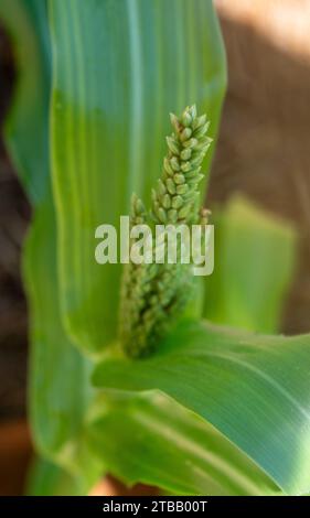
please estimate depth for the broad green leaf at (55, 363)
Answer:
It's about 0.632 m away.
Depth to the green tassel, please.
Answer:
Maybe 0.473 m.
